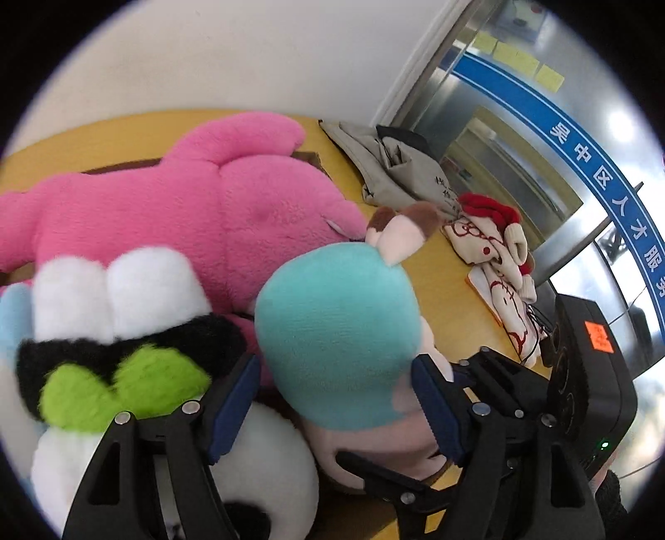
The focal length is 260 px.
(1) position of the large pink plush bear wrt camera, x forward, y left, z up, units mm?
Solution: (152, 69, 58)
(2) Output the position of the blue plush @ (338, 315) relative to the camera: x, y, z in mm, axes x forward, y left, z up.
Solution: (120, -2, -13)
